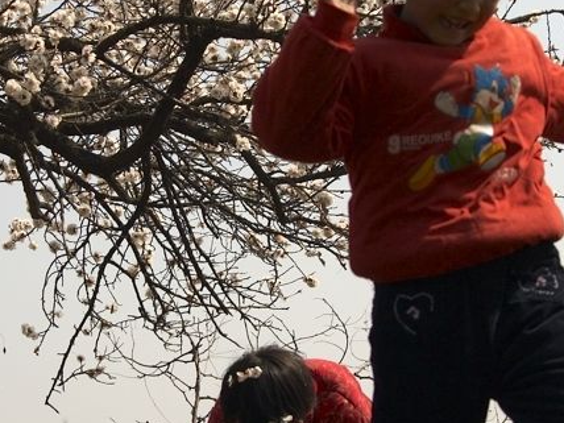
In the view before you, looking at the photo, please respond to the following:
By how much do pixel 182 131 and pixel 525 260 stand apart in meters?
3.38

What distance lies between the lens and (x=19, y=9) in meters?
5.56

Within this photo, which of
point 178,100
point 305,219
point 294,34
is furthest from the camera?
point 305,219

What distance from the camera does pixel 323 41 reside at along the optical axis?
255cm

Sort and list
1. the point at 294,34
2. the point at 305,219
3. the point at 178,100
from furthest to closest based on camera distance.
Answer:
the point at 305,219 → the point at 178,100 → the point at 294,34

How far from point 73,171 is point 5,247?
1.19 meters

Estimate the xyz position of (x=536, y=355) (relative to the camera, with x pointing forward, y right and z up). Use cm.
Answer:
(250, 46, -26)

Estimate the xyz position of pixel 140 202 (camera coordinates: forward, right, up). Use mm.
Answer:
(6220, -643, 42)

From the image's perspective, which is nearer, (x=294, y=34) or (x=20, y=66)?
(x=294, y=34)

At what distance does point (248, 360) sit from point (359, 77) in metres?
1.31

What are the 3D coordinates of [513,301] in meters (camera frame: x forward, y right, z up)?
(2.58, 0.43, -0.17)

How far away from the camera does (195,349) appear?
5845 millimetres

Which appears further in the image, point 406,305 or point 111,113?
point 111,113

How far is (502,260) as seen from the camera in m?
2.61

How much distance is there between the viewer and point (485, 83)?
2729mm

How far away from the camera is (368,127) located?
8.99 feet

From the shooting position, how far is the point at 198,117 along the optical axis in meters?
5.68

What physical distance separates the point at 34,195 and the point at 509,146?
3984mm

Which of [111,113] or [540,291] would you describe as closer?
[540,291]

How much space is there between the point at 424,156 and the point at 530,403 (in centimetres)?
51

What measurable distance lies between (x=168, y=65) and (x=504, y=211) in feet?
10.8

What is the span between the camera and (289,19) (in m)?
5.52

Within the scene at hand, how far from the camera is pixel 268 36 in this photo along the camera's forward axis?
15.9ft
